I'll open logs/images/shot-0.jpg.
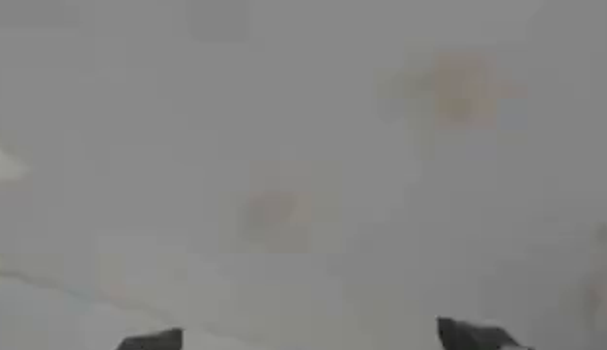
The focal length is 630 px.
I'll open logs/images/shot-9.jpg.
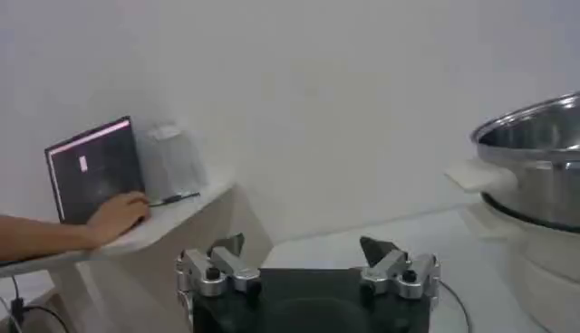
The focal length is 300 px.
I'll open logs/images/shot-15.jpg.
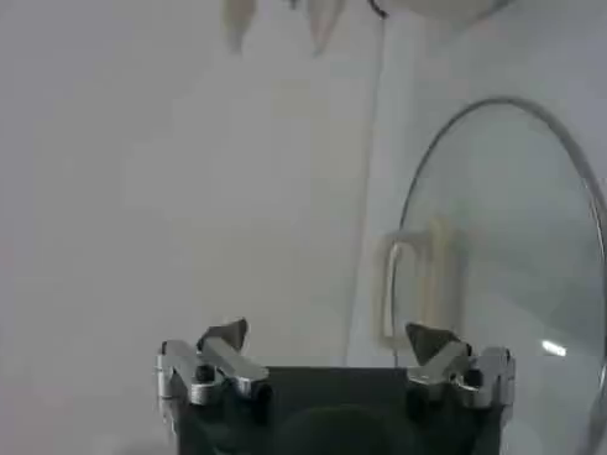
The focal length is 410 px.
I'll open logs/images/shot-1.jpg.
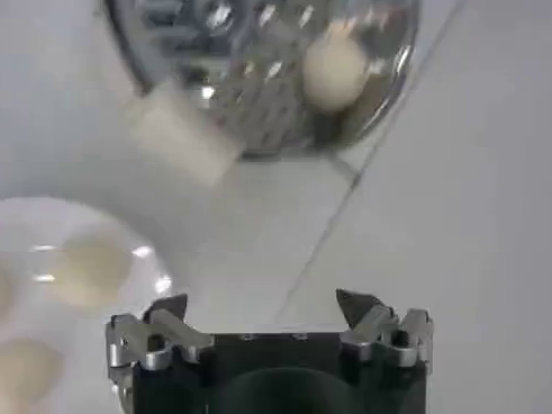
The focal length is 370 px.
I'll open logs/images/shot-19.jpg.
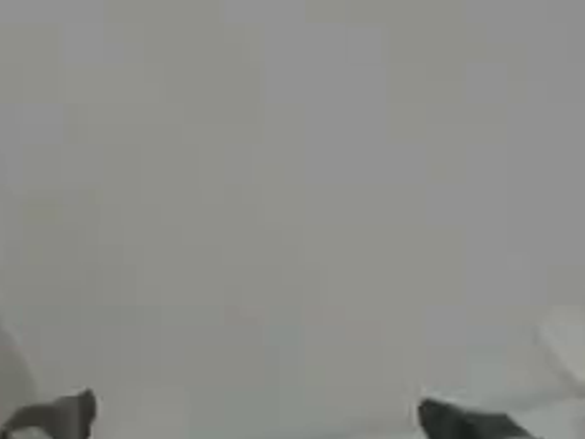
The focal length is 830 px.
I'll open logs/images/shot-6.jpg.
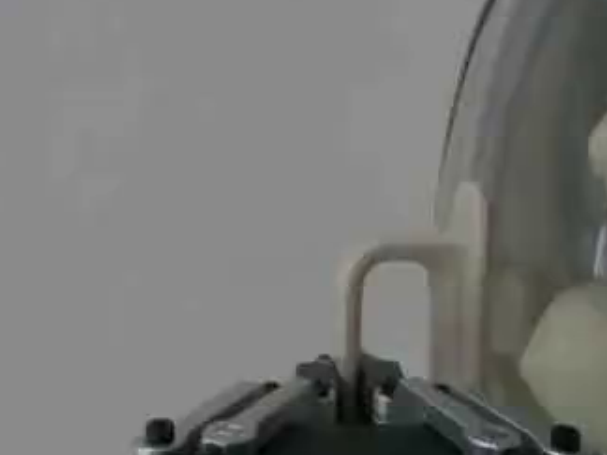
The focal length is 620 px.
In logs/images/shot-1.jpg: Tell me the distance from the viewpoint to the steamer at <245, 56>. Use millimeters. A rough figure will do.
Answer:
About 355 millimeters from the camera.
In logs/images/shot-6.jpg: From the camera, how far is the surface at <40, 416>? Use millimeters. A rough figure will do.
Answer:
About 539 millimeters.
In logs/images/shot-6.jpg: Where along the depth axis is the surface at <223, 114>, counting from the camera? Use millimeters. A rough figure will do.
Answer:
About 527 millimeters from the camera.
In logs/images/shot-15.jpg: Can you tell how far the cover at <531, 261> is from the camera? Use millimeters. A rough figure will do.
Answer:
Around 251 millimeters.
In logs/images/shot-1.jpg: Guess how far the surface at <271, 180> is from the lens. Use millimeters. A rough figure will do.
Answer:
It's 557 millimeters away.
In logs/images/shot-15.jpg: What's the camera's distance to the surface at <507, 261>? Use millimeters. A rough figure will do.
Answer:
Its depth is about 277 millimeters.
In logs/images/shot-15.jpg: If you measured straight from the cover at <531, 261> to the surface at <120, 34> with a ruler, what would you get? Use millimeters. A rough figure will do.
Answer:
It comes to 595 millimeters.
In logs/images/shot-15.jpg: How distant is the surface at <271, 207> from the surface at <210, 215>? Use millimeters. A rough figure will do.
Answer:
Approximately 95 millimeters.
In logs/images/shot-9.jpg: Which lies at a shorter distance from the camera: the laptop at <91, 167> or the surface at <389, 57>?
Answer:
the surface at <389, 57>
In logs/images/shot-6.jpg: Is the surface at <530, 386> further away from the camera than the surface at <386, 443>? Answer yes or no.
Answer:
yes
